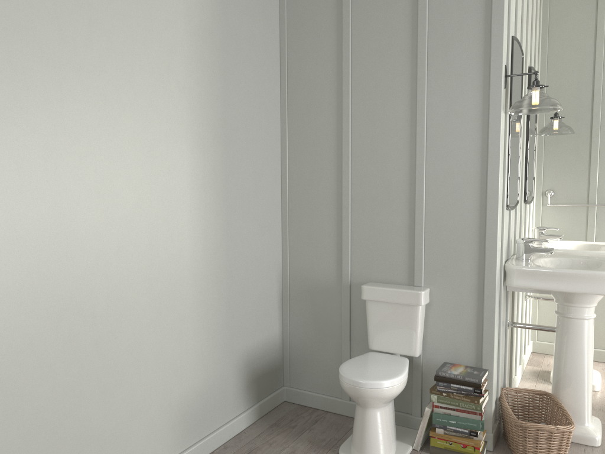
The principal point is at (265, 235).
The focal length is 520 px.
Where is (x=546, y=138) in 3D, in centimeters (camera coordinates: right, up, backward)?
(207, 72, -386)

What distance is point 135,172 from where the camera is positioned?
82.4 inches

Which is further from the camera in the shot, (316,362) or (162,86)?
(316,362)

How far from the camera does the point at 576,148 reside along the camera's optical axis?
3.77 metres

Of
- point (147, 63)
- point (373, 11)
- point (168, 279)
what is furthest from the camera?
point (373, 11)

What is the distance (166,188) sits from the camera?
225 cm

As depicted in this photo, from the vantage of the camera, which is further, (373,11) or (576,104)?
(576,104)

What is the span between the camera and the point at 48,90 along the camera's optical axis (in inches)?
68.9

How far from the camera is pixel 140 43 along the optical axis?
2.09m

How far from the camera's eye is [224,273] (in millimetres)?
2626

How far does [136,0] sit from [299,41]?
1.12 meters

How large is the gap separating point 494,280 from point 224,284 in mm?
1301

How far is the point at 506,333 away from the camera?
285cm

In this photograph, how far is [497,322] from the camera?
99.8 inches

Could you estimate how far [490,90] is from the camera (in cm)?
241

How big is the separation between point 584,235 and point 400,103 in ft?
6.87

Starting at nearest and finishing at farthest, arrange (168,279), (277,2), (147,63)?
(147,63), (168,279), (277,2)

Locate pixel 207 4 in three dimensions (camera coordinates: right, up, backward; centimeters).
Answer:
(-27, 107, -243)

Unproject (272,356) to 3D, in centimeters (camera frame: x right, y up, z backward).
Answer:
(4, -71, -306)

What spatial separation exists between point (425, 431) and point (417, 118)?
5.06 ft

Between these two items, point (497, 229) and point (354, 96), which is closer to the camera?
point (497, 229)

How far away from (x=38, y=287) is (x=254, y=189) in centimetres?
135

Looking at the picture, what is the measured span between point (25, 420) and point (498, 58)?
2.43 meters
